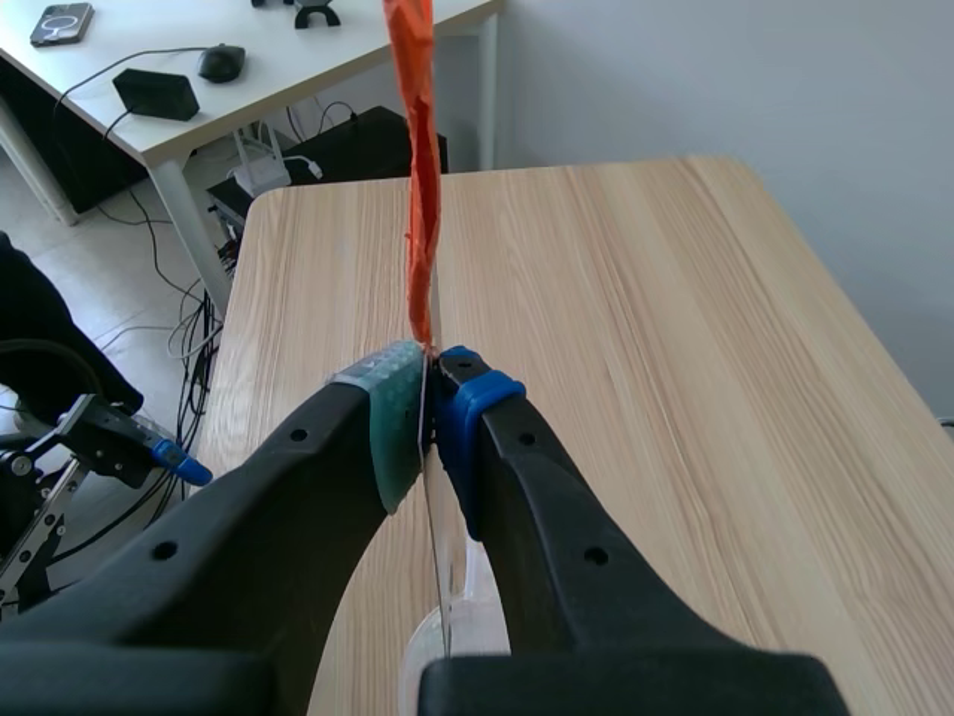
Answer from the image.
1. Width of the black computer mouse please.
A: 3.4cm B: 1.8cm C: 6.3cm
C
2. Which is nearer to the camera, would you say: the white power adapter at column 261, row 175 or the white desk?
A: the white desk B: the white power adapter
A
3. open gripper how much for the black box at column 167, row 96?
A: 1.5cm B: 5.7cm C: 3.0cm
B
